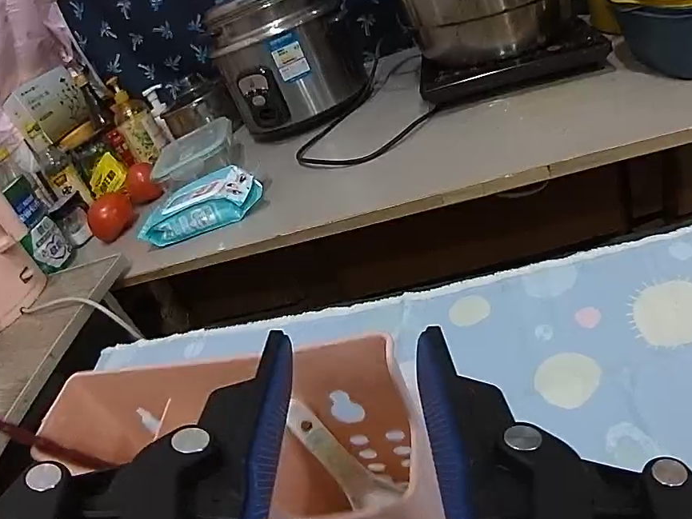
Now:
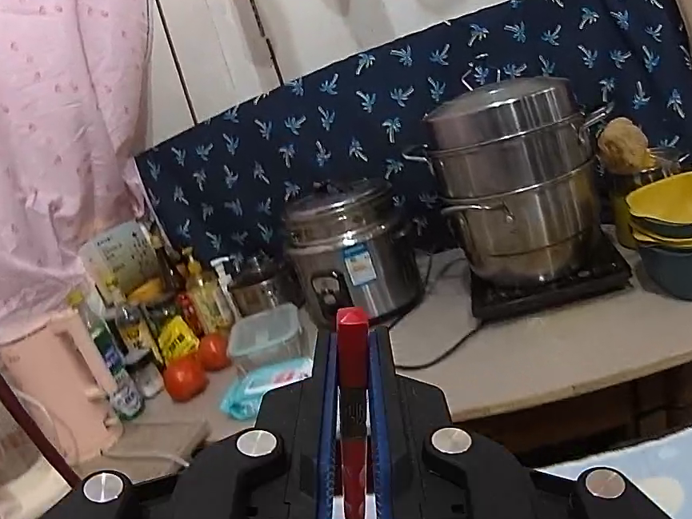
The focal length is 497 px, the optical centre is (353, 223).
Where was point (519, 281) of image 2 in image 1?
[476, 58]
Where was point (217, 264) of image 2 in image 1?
[149, 93]
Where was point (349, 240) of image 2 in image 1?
[275, 29]
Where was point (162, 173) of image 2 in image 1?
[86, 10]
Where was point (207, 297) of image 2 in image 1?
[137, 127]
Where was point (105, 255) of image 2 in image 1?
[30, 105]
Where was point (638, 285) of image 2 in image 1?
[620, 65]
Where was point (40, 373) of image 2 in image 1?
out of view
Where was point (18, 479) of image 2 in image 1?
out of view
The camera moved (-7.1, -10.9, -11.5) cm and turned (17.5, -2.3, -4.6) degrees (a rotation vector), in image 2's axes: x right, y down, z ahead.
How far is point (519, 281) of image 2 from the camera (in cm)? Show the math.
Same point in image 1: (476, 58)
Lens distortion: too large to triangulate
Depth by eye: about 80.1 cm
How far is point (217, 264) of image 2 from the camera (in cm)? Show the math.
Same point in image 1: (149, 93)
Lens distortion: too large to triangulate
Depth by eye: about 125.4 cm
